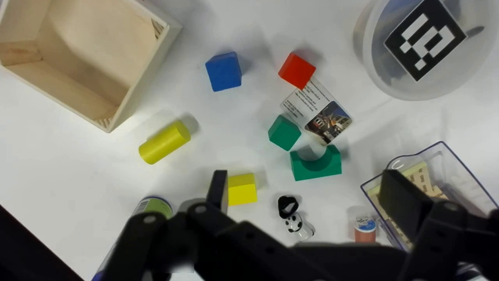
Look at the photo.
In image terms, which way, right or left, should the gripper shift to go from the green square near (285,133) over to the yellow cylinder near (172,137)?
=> left
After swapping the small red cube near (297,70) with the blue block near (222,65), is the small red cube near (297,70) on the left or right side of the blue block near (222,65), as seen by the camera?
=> left
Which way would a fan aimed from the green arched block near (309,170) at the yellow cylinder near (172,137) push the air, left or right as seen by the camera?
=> left
